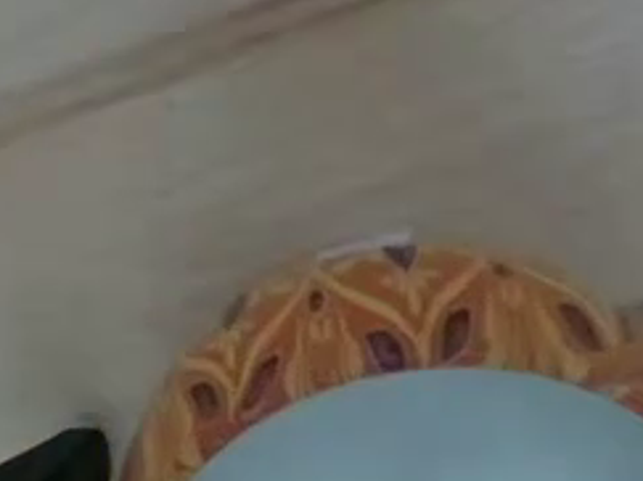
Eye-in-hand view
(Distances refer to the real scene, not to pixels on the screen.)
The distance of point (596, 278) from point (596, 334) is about 2.1 cm.
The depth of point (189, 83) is 9.6 cm.
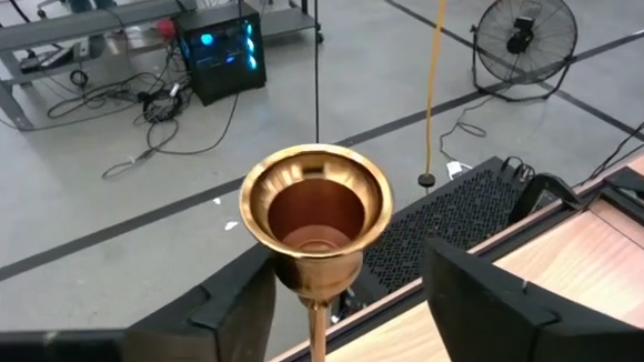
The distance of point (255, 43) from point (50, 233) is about 158.1 cm.
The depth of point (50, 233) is 163.9 cm.
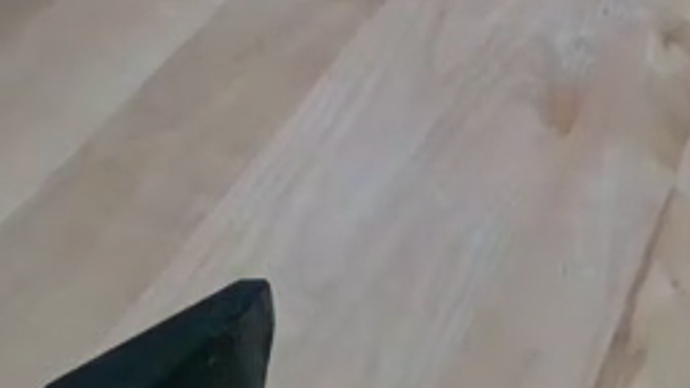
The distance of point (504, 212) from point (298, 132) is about 8.0 cm.
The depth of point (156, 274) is 28.1 cm.
